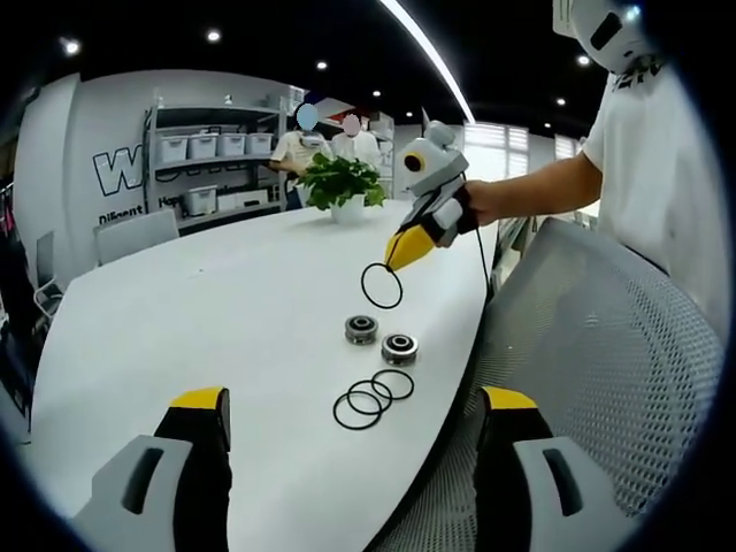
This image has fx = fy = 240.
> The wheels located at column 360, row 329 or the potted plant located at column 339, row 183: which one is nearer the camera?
The wheels is nearer.
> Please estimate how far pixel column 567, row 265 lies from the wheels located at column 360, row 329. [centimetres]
27 centimetres or so.
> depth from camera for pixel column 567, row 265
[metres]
Approximately 0.22 metres.
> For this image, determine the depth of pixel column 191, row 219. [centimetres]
I'd estimate 179 centimetres.
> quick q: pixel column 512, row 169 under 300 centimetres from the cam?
No.
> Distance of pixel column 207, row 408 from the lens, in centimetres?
Roughly 7 centimetres.
